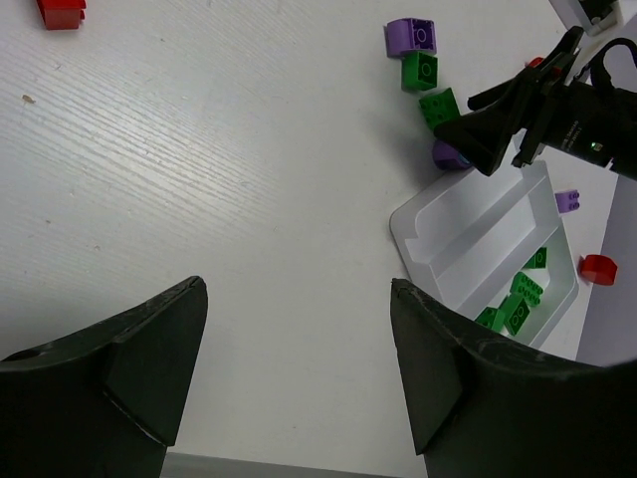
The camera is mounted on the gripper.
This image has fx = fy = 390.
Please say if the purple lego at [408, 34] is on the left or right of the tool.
right
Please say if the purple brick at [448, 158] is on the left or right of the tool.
right
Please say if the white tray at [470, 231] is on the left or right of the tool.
right
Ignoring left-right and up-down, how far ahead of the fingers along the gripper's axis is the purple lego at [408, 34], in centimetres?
33.8 cm
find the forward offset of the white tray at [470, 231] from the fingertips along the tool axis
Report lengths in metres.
0.240 m
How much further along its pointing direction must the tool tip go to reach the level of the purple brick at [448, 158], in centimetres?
27.2 cm
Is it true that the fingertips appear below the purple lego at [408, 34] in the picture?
yes
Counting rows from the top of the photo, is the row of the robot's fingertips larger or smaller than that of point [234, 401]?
smaller
